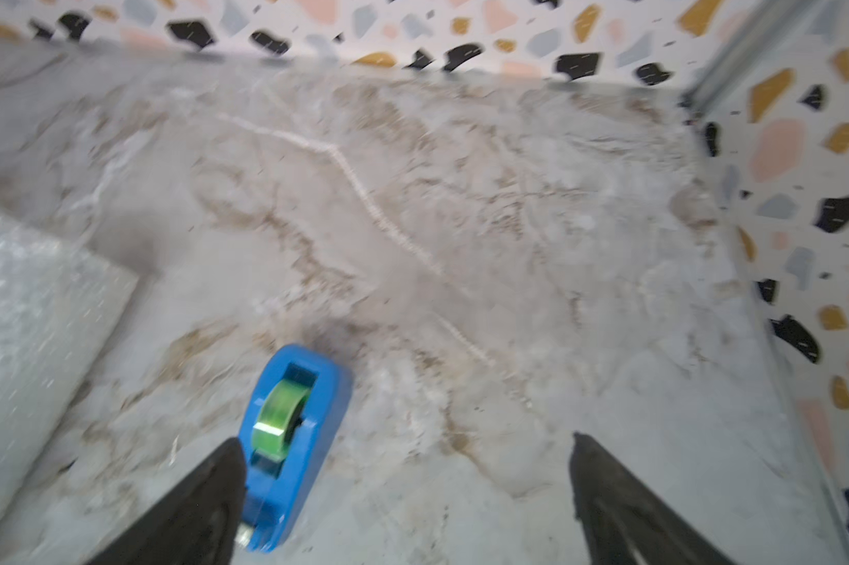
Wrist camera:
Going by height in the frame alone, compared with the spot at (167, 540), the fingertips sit higher.
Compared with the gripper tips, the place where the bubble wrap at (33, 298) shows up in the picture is higher.
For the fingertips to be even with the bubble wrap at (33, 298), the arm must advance 5.3 in.
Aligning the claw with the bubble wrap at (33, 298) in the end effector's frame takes 10.1 in left and 1.6 in down.
